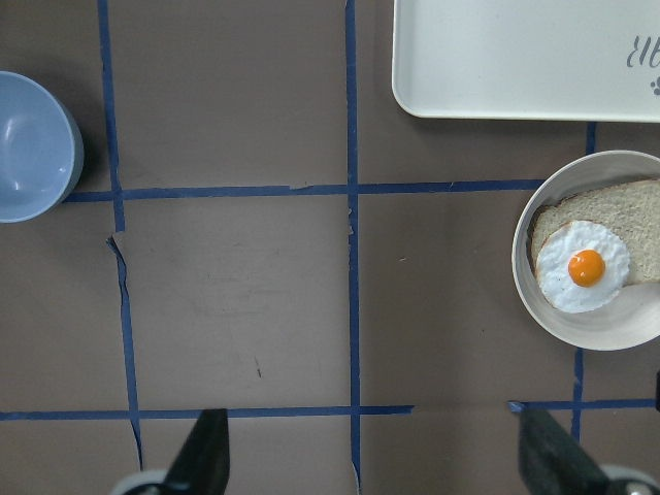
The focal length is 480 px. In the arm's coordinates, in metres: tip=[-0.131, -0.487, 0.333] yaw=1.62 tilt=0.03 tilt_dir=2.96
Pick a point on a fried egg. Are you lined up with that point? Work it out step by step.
Fried egg: at (583, 260)
Going straight down, the gripper lands at: (345, 276)
Error right in the image ≈ 0.230 m
Error up in the image ≈ 0.016 m
Image right, in the arm's axes = (cos(yaw), sin(yaw)) = (cos(1.62), sin(1.62)) = (-0.049, 0.999)
Image up, in the arm's axes = (-sin(yaw), cos(yaw)) = (-0.999, -0.049)
Move = error right × image right + error up × image up = 0.230 × (-0.049, 0.999) + 0.016 × (-0.999, -0.049) = (-0.027, 0.229) m
Target = tip + move = (-0.131, -0.487) + (-0.027, 0.229) = (-0.158, -0.258) m
Distance to move = √((-0.027)² + 0.229²) = 0.231 m
Lined up (within 0.02 m)? 0.231 ≥ 0.02, so no
